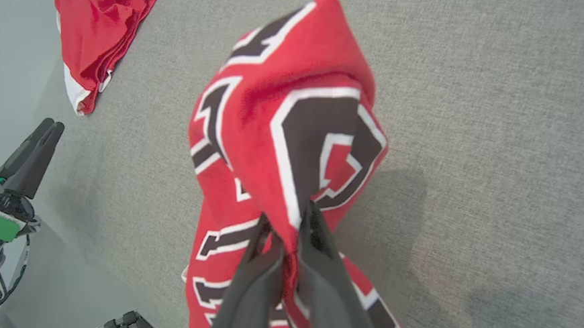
Which is farther out, the point at <153, 70> or the jersey at <284, 143>? Answer: The point at <153, 70>
How much distance separates the camera from the point at <531, 31>? Answer: 20.7 cm
the depth at the point at <253, 85>? Answer: 8.7 cm
Of the two, the point at <129, 145> and the point at <566, 158>, which one is farther back? Answer: The point at <129, 145>
Report the depth value at the point at <450, 168>. Answer: 20.1 cm
At what distance from the camera does the point at <339, 124> appear? Answer: 9.9 cm
I'd like to know the distance between the jersey at <284, 143> and the point at <339, 124>. Answer: 2.1 cm
